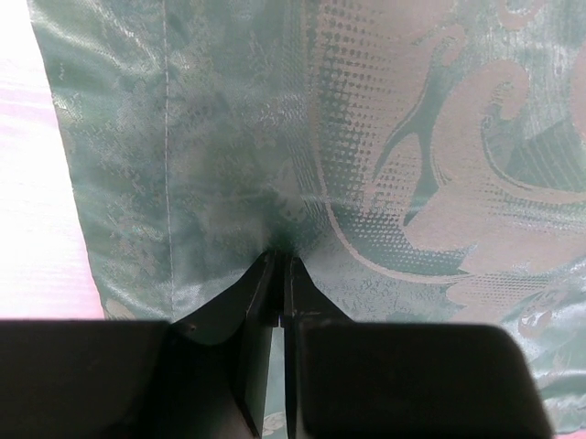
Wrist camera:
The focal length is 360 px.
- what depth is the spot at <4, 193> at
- 0.108 m
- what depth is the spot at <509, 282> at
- 0.161 m
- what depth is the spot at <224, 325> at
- 0.078 m
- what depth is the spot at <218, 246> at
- 0.129 m
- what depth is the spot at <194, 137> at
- 0.106 m
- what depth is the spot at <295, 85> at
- 0.101 m
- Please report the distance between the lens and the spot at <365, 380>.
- 0.031 m
